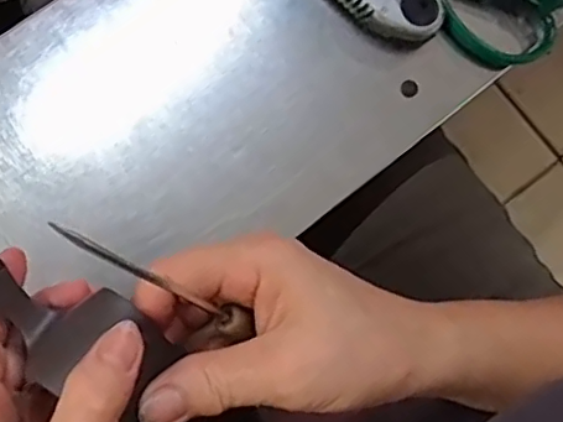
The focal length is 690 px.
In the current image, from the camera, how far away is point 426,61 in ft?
1.438

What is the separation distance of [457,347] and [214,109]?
188mm

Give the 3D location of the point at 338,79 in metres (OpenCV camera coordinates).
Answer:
(0.032, -0.079, 0.417)

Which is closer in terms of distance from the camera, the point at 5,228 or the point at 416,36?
the point at 5,228

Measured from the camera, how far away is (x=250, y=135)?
402 millimetres

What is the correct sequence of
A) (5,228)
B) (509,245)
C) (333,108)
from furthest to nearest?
1. (509,245)
2. (333,108)
3. (5,228)

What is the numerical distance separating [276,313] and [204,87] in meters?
0.171

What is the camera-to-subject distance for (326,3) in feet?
1.390

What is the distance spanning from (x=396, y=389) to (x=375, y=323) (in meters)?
0.027

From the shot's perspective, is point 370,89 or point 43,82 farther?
point 370,89

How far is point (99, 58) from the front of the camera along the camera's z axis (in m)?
0.387

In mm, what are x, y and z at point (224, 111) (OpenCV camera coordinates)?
(-34, -58, 399)

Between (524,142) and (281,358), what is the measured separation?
1.205 m

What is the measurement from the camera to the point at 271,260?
0.901 feet

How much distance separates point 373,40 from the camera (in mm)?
430

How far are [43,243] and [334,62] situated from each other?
0.200 m

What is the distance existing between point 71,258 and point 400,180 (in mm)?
203

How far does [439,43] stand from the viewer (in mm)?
443

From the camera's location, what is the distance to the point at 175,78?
1.292 feet

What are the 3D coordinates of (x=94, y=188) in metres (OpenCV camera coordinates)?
(-0.105, -0.012, 0.375)

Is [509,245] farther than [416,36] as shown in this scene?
Yes

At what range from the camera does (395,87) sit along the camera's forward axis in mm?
431

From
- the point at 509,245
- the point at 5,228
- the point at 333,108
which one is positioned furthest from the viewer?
the point at 509,245
